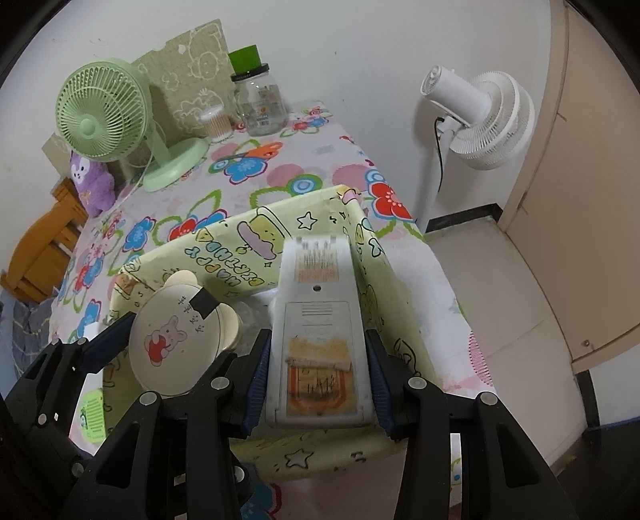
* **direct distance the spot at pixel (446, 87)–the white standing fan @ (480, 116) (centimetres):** 10.9
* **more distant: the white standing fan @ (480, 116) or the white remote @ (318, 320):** white standing fan
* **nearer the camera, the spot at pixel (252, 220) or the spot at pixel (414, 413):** spot at pixel (414, 413)
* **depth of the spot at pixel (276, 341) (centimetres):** 10.9
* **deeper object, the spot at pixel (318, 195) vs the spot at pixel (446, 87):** spot at pixel (446, 87)
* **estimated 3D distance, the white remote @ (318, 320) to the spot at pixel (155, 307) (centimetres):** 10.5
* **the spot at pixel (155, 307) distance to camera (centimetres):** 13.2
